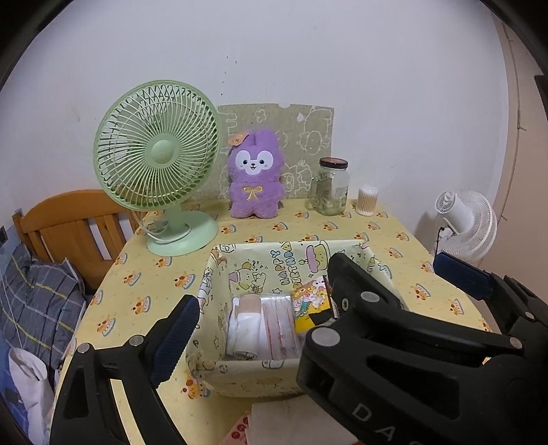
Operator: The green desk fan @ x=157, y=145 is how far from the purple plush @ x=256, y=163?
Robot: 266 millimeters
